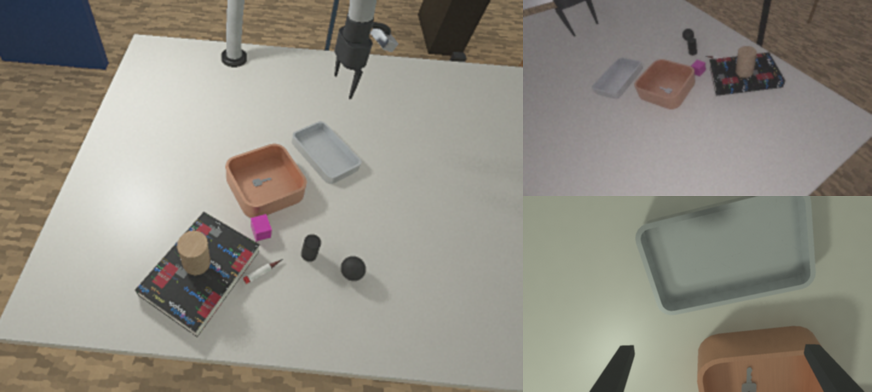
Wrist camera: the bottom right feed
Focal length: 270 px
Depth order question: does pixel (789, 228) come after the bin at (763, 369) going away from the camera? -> No.
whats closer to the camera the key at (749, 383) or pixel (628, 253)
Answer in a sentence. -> For the key at (749, 383) versus pixel (628, 253), closer to the camera is pixel (628, 253).
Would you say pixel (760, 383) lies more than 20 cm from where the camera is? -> Yes.
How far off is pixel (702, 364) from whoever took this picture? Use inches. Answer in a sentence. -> Pixel (702, 364) lies at roughly 13.4 in from the camera.
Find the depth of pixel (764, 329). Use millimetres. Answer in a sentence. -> The depth of pixel (764, 329) is 372 mm.
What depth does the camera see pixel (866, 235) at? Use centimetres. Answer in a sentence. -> The range from the camera to pixel (866, 235) is 31.6 cm.
